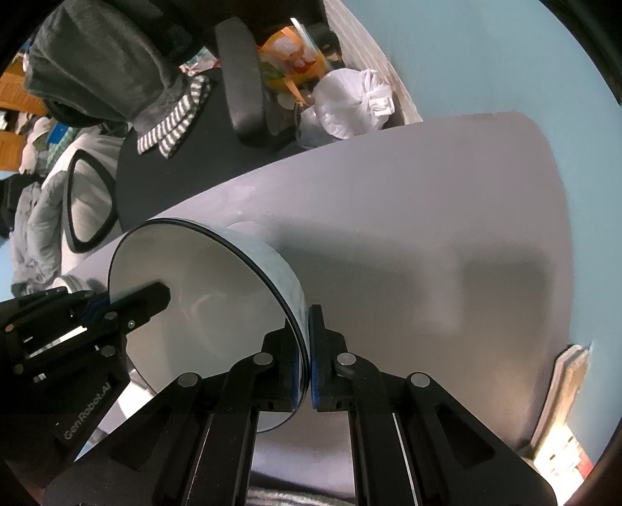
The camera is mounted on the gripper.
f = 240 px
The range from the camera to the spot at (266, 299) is 13.0 centimetres.
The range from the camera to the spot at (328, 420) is 17.2 centimetres.
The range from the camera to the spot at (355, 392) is 6.3 centimetres.
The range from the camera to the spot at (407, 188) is 14.8 centimetres.
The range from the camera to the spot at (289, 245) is 17.0 centimetres.
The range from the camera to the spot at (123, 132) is 98.0 centimetres.
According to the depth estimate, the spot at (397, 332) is 15.6 centimetres from the camera.
